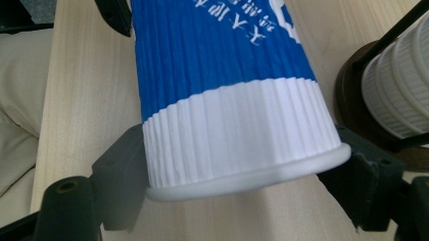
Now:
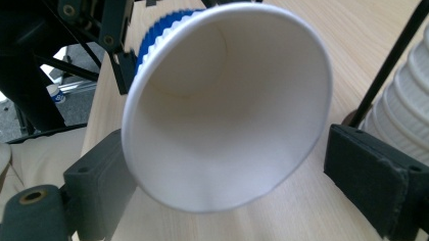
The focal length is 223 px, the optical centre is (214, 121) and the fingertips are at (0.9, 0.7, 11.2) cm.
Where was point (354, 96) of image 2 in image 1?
[374, 26]
